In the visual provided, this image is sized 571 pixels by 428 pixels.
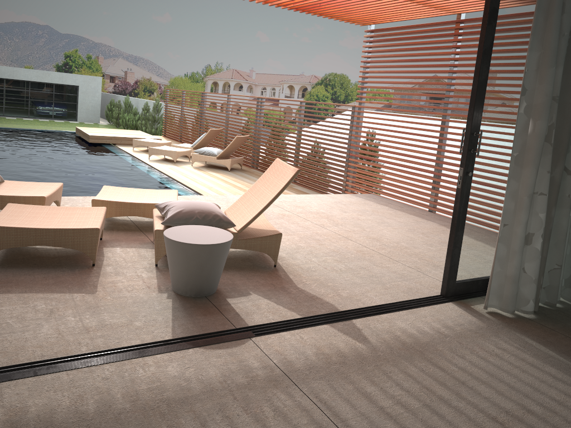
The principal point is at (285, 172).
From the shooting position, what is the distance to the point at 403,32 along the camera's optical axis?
25.2 ft

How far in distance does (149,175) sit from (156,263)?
19.7 feet

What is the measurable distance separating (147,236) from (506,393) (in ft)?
10.5

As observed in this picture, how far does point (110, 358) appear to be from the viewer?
94.8 inches

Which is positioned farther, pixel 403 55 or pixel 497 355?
pixel 403 55

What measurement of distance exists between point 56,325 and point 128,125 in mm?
23328

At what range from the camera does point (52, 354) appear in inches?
95.8

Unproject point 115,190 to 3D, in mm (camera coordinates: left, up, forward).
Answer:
(1753, -182, 5086)

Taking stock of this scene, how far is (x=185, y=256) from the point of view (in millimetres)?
3193

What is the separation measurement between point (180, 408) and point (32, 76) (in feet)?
97.8

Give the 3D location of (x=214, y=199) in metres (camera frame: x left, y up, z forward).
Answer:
(0.93, -0.36, 6.47)

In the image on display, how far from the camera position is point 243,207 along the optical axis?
435cm

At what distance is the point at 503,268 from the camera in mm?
3498

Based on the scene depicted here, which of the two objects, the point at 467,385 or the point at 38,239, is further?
the point at 38,239

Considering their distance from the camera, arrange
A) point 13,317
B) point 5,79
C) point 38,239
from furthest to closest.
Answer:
point 5,79 → point 38,239 → point 13,317

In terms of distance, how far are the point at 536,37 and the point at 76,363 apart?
3.35m

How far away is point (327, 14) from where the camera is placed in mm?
7702

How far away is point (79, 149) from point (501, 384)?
11622 mm

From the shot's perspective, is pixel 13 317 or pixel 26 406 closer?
pixel 26 406

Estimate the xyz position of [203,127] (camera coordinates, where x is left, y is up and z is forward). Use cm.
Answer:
(245, 135, 1470)

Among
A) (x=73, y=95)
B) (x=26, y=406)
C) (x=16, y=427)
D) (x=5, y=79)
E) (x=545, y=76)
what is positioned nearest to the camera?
(x=16, y=427)

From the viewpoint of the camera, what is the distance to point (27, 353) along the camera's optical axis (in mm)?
2419

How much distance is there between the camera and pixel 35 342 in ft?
8.30
